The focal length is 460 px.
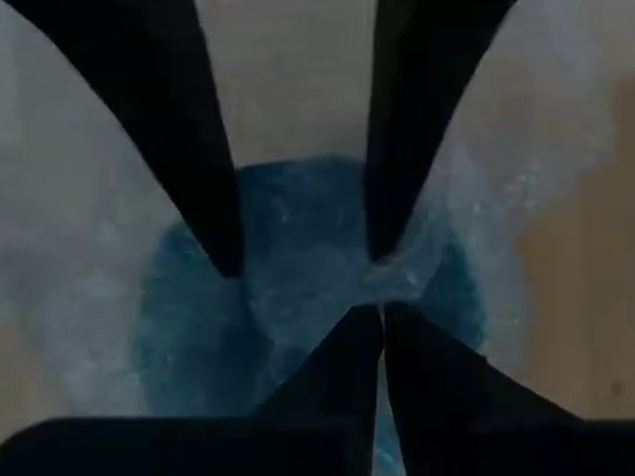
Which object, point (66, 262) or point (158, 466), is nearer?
point (158, 466)

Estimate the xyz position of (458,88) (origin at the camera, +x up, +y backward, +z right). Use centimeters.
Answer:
(2.9, -8.7, 2.7)

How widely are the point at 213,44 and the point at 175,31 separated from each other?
0.481 feet

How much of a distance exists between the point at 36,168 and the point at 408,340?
0.192 meters

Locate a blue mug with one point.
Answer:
(196, 344)

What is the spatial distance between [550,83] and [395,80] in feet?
0.602

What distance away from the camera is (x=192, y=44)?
8.2 centimetres

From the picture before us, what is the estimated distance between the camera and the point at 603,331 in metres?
0.225

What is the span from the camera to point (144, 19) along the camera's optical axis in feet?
0.244

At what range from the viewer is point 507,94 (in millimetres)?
226

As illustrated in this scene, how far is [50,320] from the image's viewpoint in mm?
201

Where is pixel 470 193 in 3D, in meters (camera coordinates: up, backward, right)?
(0.021, -0.222, 0.075)

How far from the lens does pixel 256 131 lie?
213mm

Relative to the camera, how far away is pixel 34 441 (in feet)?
0.109

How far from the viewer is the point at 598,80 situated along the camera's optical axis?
9.11 inches

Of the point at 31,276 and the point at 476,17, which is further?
the point at 31,276

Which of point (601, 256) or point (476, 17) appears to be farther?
point (601, 256)

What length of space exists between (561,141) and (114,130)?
21.5 centimetres
